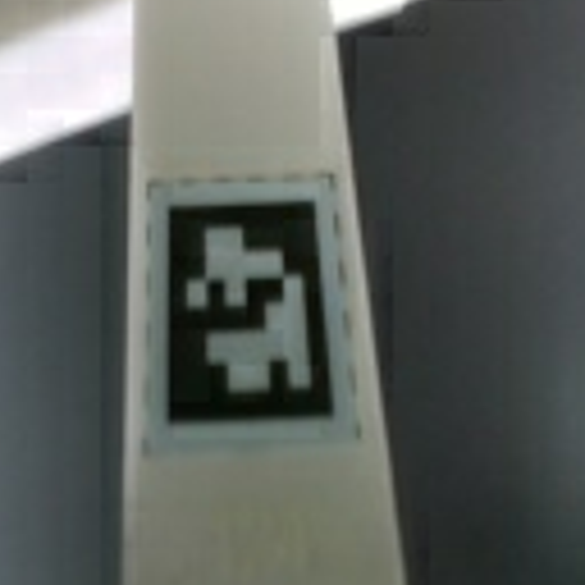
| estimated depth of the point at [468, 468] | 36.6cm |
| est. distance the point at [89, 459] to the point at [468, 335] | 17.3cm |
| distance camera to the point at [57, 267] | 27.4cm |
